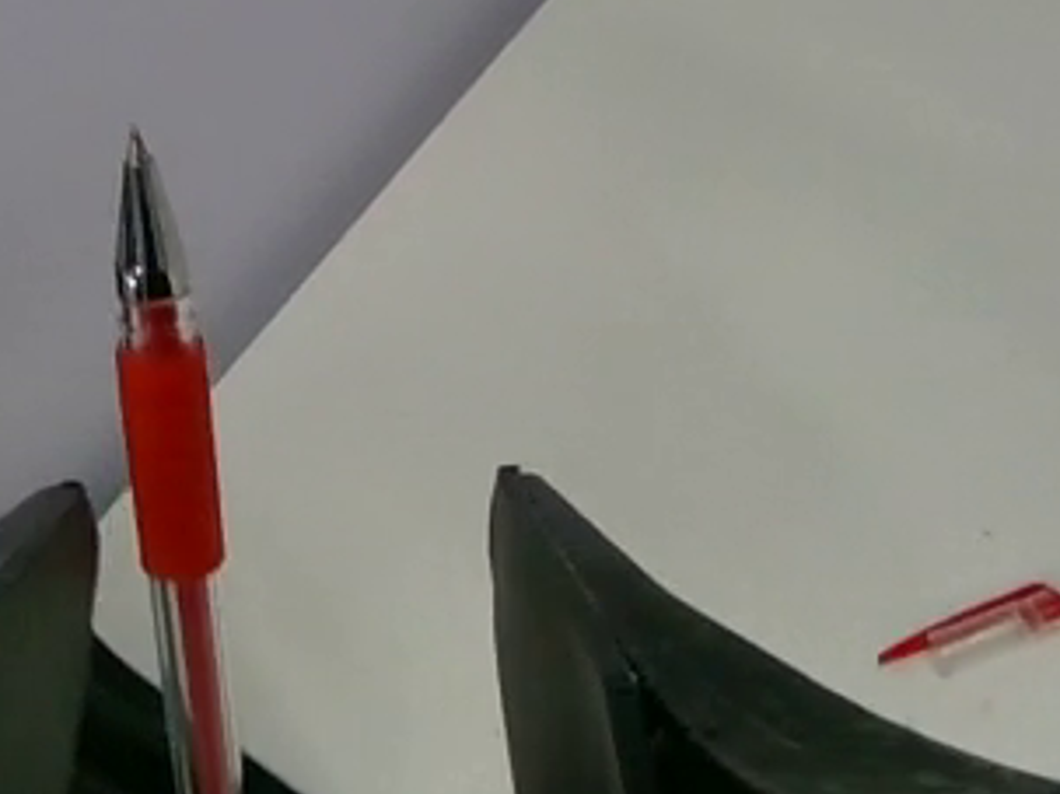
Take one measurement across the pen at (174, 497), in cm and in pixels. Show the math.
Actual size ≈ 1.0 cm
Edges: (133, 501), (220, 493)
Size in pixels = √((220 − 133)² + (501 − 493)²) = 87 px
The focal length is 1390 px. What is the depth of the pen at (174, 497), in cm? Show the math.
Depth = focal length × actual size / size in pixels = 1390 × 1.0 / 87 = 16.0 cm
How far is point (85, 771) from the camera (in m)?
0.183
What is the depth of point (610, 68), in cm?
58.0
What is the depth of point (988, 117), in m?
0.438
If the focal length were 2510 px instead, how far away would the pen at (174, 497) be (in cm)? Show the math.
Depth = focal length × actual size / size in pixels = 2510 × 1.0 / 87 = 28.9 cm
